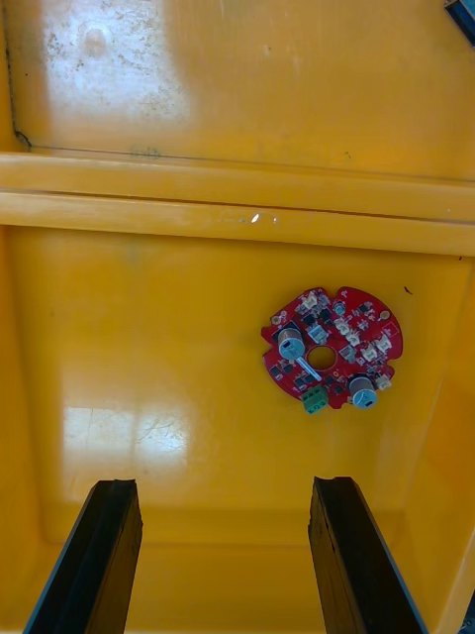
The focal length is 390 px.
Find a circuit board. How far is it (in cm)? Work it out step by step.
Position in the image: (360, 333)
Edge pixels: (269, 372), (395, 318)
Span in pixels = √((395 − 269)² + (372 − 318)²) = 137 px
True span ≈ 9.0 cm
Distance = focal length × true span ÷ span in pixels = 390 × 9.0 ÷ 137 = 25.6 cm
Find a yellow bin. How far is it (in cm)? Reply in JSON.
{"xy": [150, 201], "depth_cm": 17.3}
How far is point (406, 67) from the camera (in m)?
0.216
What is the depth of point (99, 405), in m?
0.282
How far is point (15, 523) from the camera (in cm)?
28.3
